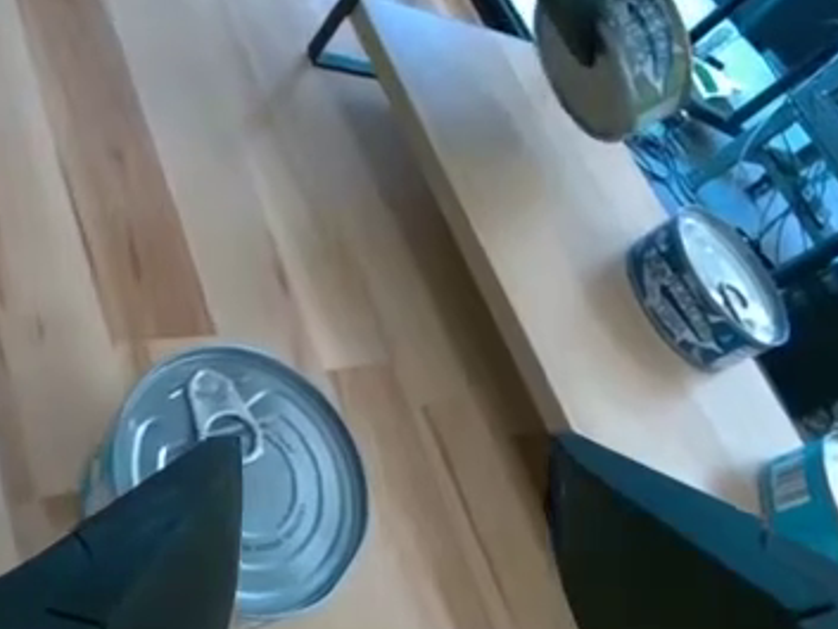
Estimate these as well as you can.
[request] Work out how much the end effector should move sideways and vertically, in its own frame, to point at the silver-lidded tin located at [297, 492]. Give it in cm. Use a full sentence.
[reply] To center the silver-lidded tin located at [297, 492] on the tool axis, the gripper moves 2.2 centimetres to the left and 7.5 centimetres down.
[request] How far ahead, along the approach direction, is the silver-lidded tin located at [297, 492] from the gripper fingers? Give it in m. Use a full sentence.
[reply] Ignoring sideways offset, the silver-lidded tin located at [297, 492] is ahead of the fingertips along the tool axis by 0.111 metres.
